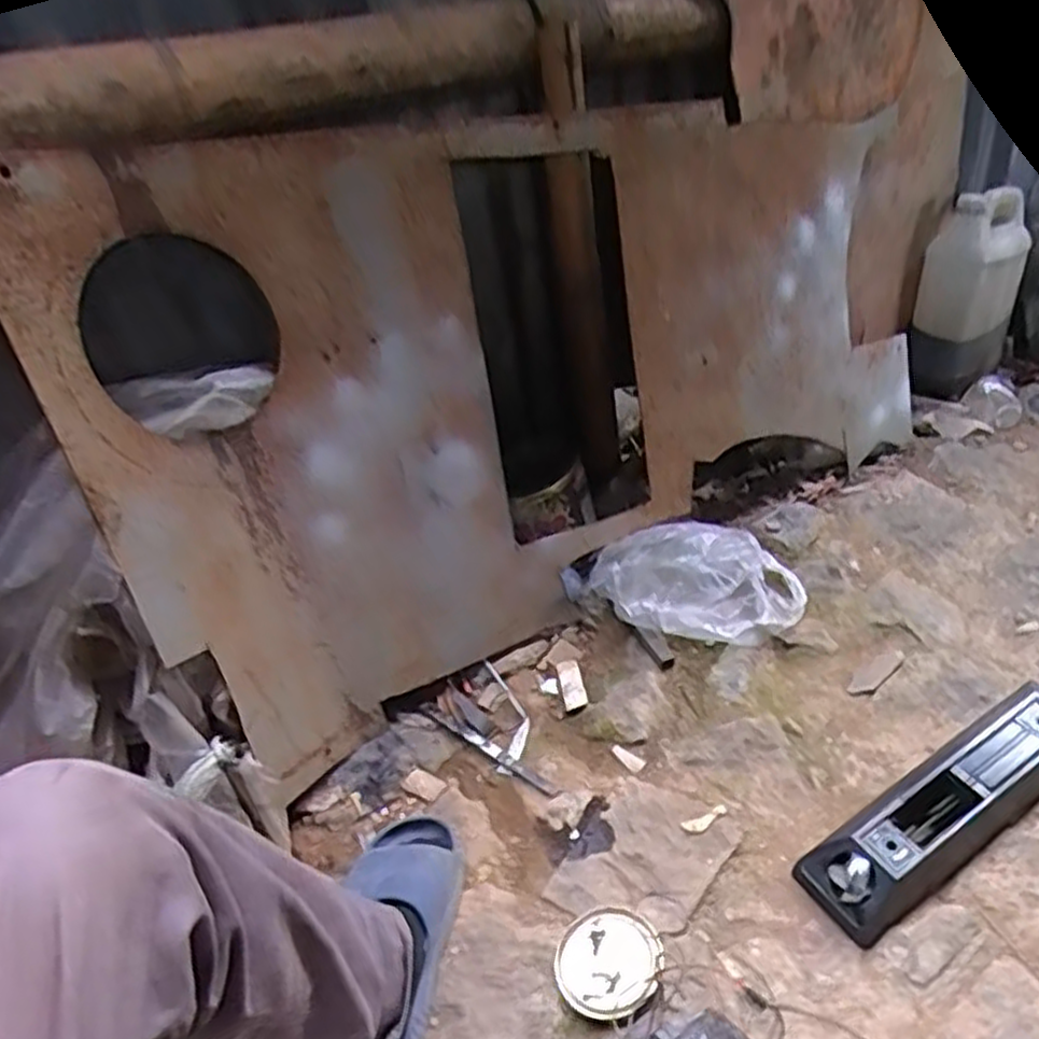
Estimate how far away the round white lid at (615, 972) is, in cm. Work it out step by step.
Opposite edges: (608, 907), (608, 1023)
Physical size ≈ 11.6 cm
Size in pixels = 1023 − 907 = 116 px
Focal length ≈ 820 px
Depth = focal length × physical size ÷ size in pixels = 820 × 11.6 ÷ 116 = 82.0 cm
